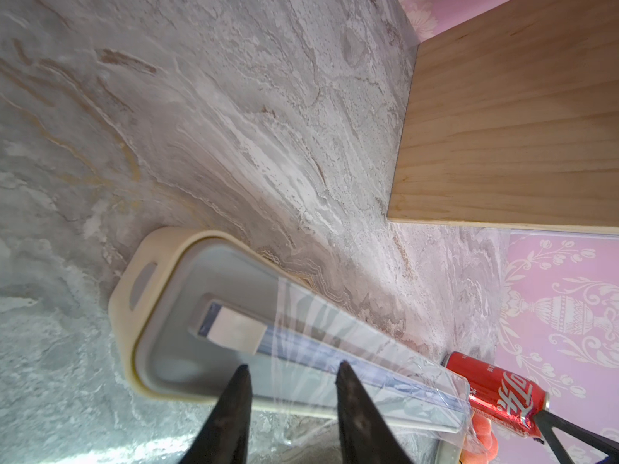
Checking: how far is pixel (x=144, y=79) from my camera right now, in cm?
Estimated at 12.0 cm.
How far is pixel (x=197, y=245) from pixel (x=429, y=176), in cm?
It comes to 23.9 cm.
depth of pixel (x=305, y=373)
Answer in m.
Pixel (x=305, y=373) sits about 0.115 m away.
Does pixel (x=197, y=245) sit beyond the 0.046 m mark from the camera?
Yes.
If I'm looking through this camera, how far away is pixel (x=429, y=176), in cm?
I'd say 25.9 cm.
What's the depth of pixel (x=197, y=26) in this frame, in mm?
Close to 135 mm.
